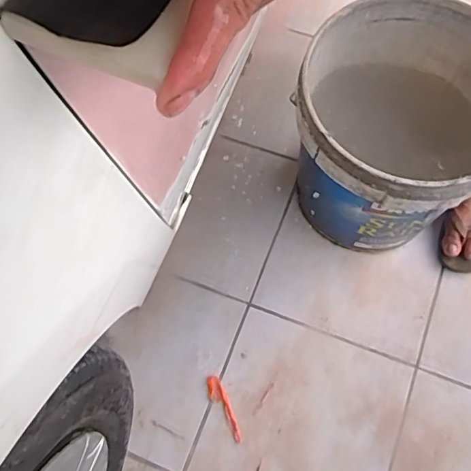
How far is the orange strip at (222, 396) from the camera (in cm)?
83.4
